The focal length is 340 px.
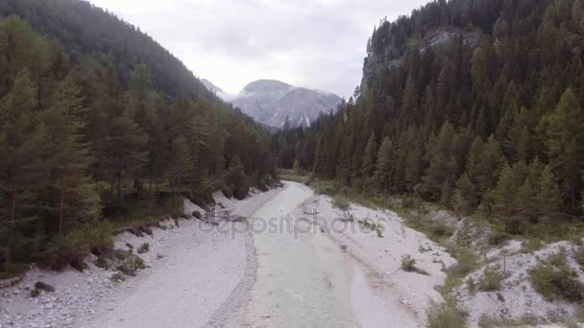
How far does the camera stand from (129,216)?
27.1 meters

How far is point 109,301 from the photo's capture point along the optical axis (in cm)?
1499

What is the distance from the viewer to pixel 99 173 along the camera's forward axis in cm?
2702

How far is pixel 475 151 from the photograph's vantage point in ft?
132

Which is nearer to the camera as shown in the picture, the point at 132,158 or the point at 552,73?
the point at 132,158

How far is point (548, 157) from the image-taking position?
35031 millimetres

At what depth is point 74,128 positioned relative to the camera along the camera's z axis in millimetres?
17109

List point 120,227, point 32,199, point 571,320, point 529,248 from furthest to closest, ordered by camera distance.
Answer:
point 120,227 > point 529,248 > point 32,199 > point 571,320

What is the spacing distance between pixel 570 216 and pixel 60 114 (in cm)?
3636

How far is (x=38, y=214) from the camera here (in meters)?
16.9

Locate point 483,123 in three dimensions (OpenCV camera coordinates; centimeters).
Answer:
(2769, -590, 4928)

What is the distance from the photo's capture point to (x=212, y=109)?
55.6 metres

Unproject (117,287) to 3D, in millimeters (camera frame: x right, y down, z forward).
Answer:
(-8522, 6033, 16672)

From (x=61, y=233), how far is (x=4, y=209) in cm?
356

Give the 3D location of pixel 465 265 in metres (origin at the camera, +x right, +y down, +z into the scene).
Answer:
(9.75, 5.70, 19.19)

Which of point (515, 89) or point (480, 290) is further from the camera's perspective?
point (515, 89)

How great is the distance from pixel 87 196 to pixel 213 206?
79.7 ft

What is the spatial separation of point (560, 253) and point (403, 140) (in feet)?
148

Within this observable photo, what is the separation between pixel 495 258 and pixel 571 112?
21.1 metres

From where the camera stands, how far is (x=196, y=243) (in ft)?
88.2

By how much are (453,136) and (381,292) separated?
35275 mm

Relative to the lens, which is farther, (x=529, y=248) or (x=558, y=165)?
(x=558, y=165)

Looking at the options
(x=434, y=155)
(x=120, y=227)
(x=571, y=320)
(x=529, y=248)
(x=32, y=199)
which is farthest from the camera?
(x=434, y=155)
